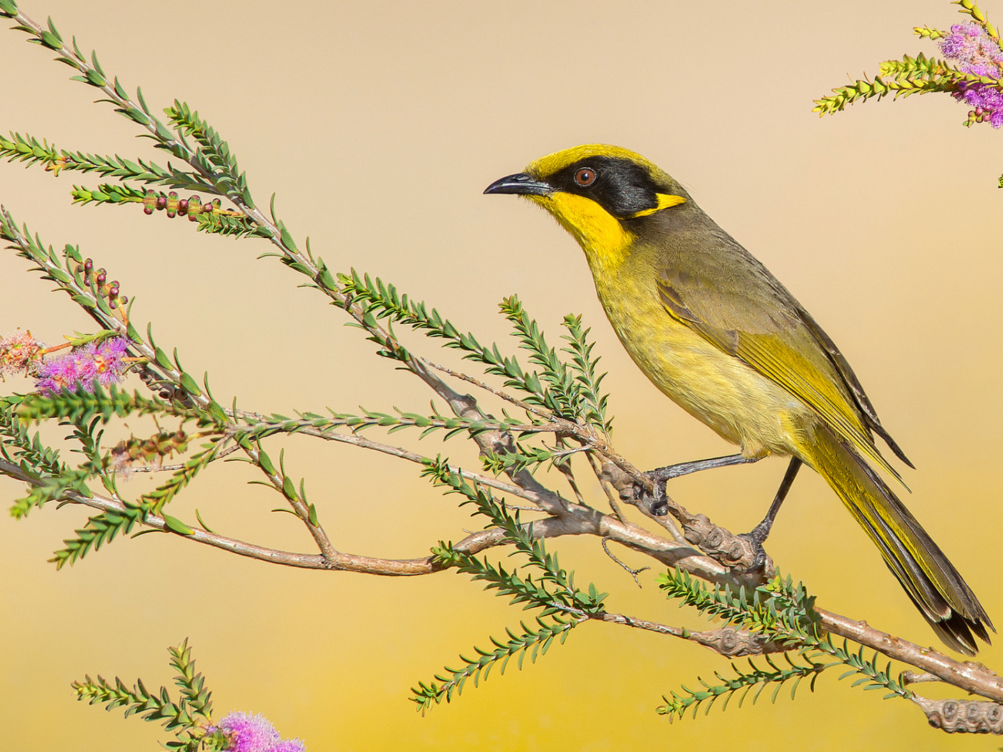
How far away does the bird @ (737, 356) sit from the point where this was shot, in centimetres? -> 32.3 centimetres
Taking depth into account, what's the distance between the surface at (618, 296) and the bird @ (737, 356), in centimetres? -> 3.5 centimetres
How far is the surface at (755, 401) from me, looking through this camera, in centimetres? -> 31.1 centimetres
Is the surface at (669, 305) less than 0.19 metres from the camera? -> No
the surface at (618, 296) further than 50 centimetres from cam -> No
